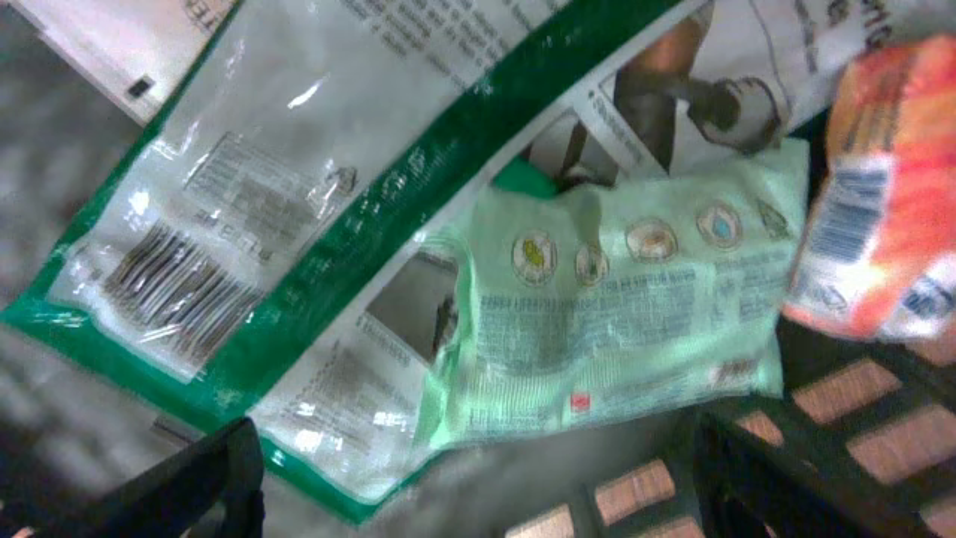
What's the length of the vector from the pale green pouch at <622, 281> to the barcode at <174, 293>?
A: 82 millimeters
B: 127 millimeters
B: 127 millimeters

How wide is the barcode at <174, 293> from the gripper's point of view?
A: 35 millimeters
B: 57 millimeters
A: 35 millimeters

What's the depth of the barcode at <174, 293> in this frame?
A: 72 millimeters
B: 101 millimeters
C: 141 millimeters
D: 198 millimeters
C: 141 millimeters

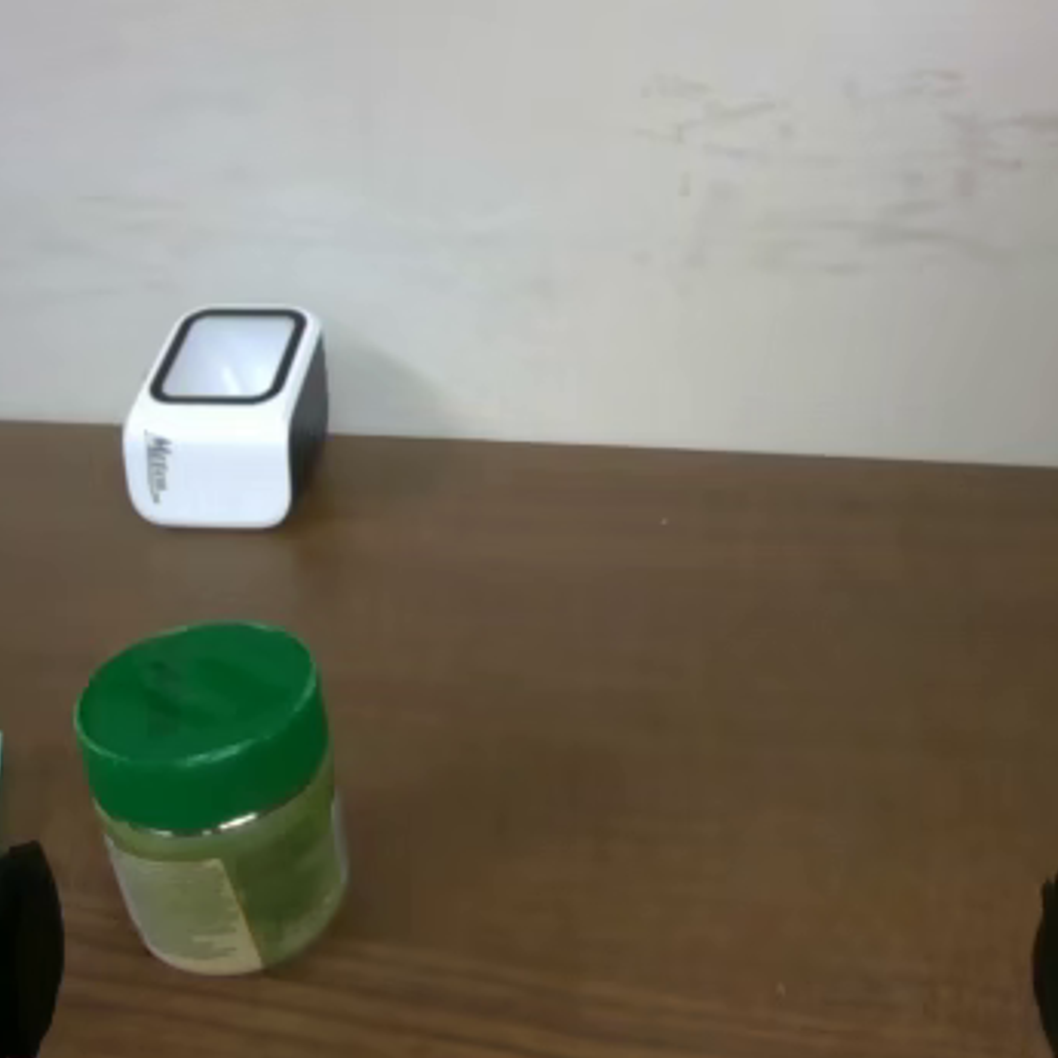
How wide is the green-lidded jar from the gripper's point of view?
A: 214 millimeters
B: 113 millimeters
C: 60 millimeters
C: 60 millimeters

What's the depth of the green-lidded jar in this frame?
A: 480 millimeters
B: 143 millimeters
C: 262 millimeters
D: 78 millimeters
C: 262 millimeters

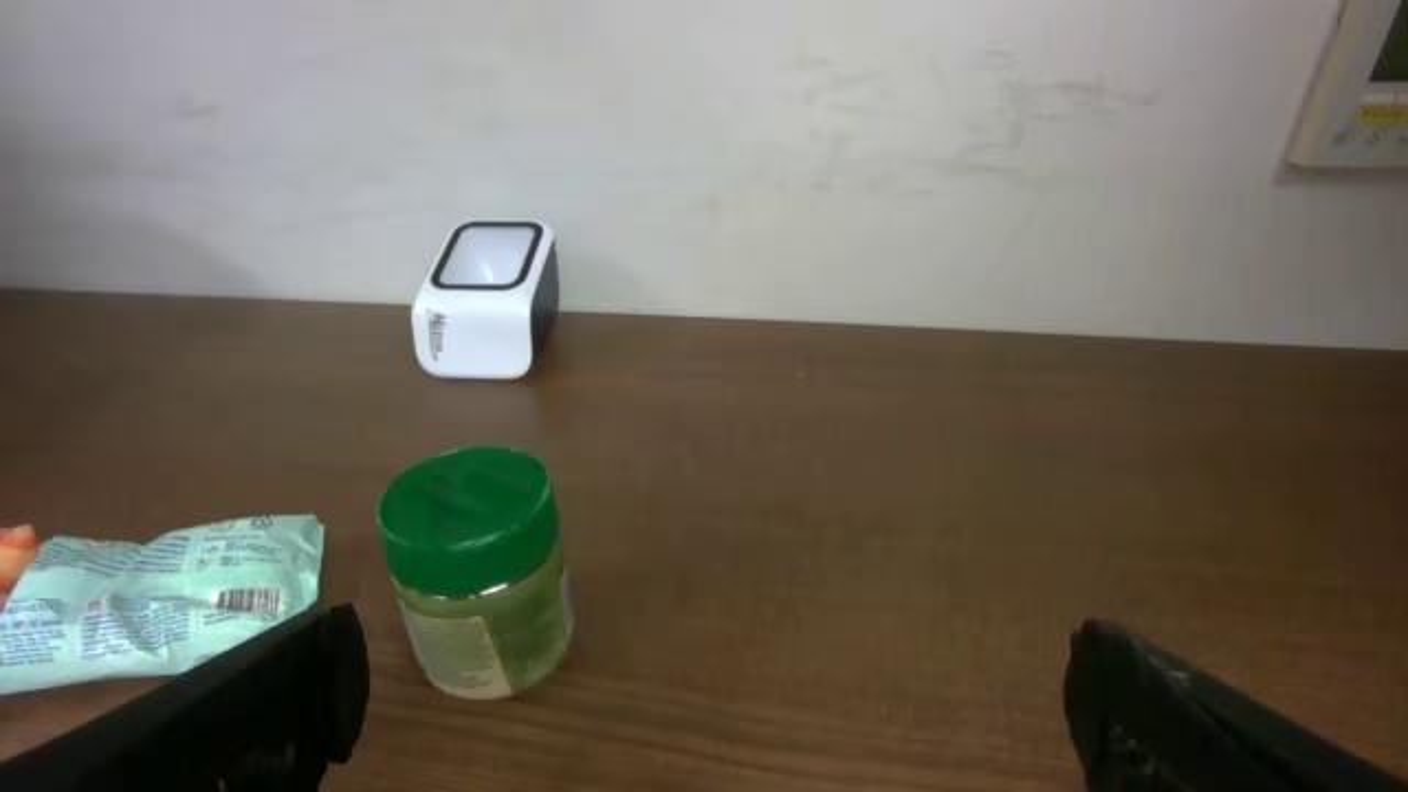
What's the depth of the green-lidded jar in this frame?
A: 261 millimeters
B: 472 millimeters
A: 261 millimeters

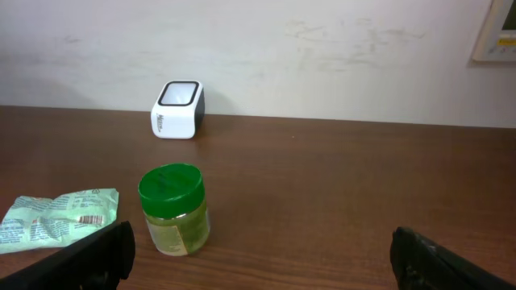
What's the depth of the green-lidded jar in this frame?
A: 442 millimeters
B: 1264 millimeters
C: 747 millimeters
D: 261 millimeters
D: 261 millimeters

